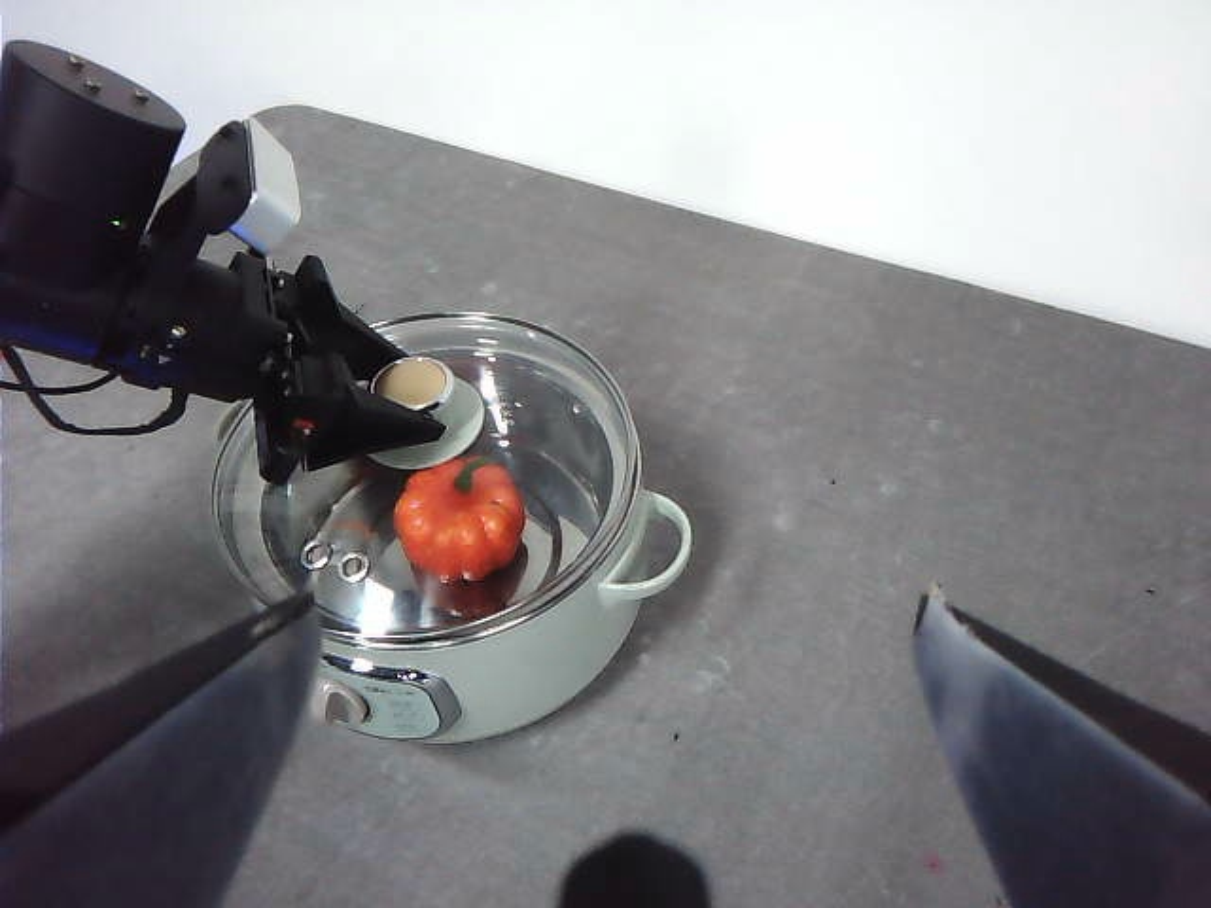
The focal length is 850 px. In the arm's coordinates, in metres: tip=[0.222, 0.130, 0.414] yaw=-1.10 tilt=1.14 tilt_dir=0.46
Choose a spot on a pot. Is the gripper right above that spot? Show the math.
Pot: at (498, 655)
Where the gripper would land: below the image
Offset right in the image ≈ -0.052 m
Offset up in the image ≈ 0.156 m
Image right, in the arm's axes = (cos(yaw), sin(yaw)) = (cos(-1.10), sin(-1.10)) = (0.454, -0.891)
Image up, in the arm's axes = (-sin(yaw), cos(yaw)) = (0.891, 0.454)
Move = offset right · image right + offset up · image up = -0.052 · (0.454, -0.891) + 0.156 · (0.891, 0.454) = (0.115, 0.117) m
Target = tip + move = (0.222, 0.130) + (0.115, 0.117) = (0.337, 0.247) m
Distance to move = √(0.115² + 0.117²) = 0.164 m
Lined up (within 0.02 m)? 0.164 ≥ 0.02, so no
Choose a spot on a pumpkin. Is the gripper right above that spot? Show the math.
Pumpkin: at (460, 517)
Where the gripper would land: below the image
Offset right in the image ≈ -0.085 m
Offset up in the image ≈ 0.253 m
Image right, in the arm's axes = (cos(yaw), sin(yaw)) = (cos(-1.10), sin(-1.10)) = (0.454, -0.891)
Image up, in the arm's axes = (-sin(yaw), cos(yaw)) = (0.891, 0.454)
Move = offset right · image right + offset up · image up = -0.085 · (0.454, -0.891) + 0.253 · (0.891, 0.454) = (0.187, 0.191) m
Target = tip + move = (0.222, 0.130) + (0.187, 0.191) = (0.409, 0.321) m
Distance to move = √(0.187² + 0.191²) = 0.267 m
Lined up (within 0.02 m)? 0.267 ≥ 0.02, so no
